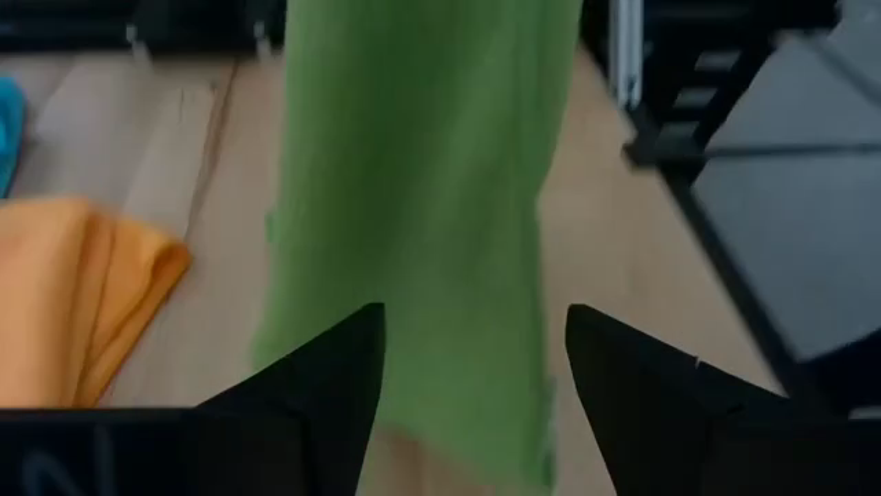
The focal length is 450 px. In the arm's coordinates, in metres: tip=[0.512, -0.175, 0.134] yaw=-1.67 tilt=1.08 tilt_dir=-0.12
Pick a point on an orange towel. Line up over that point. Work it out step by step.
Orange towel: pixel (92, 267)
Spot straight below the gripper: (456, 475)
Error right in the image ≈ -0.201 m
Error up in the image ≈ 0.097 m
Image right, in the arm's axes = (cos(yaw), sin(yaw)) = (cos(-1.67), sin(-1.67)) = (-0.099, -0.995)
Image up, in the arm's axes = (-sin(yaw), cos(yaw)) = (0.995, -0.099)
Move = error right × image right + error up × image up = -0.201 × (-0.099, -0.995) + 0.097 × (0.995, -0.099) = (0.116, 0.190) m
Target = tip + move = (0.512, -0.175) + (0.116, 0.190) = (0.628, 0.015) m
Distance to move = √(0.116² + 0.190²) = 0.223 m
Already lined up (within 0.02 m)? 0.223 ≥ 0.02, so no
